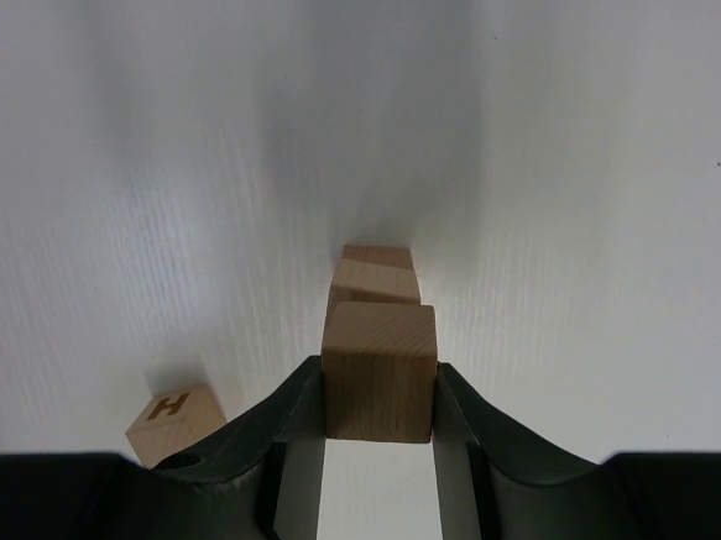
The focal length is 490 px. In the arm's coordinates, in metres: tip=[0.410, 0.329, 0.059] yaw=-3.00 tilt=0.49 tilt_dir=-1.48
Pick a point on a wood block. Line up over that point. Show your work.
Wood block: pixel (380, 345)
Going straight down, the gripper lands at: (375, 373)
Error right in the image: about 0.002 m
Error up in the image: about 0.018 m
Image right, in the arm's axes = (cos(yaw), sin(yaw)) = (cos(-3.00), sin(-3.00)) = (-0.990, -0.141)
Image up, in the arm's axes = (-sin(yaw), cos(yaw)) = (0.141, -0.990)
Move = error right * image right + error up * image up = 0.002 * (-0.990, -0.141) + 0.018 * (0.141, -0.990) = (0.001, -0.018) m
Target = tip + move = (0.410, 0.329) + (0.001, -0.018) = (0.411, 0.311) m
Distance to move = sqrt(0.001^2 + (-0.018)^2) = 0.018 m
Lined up to begin with (within 0.02 m)? 0.018 < 0.02, so yes
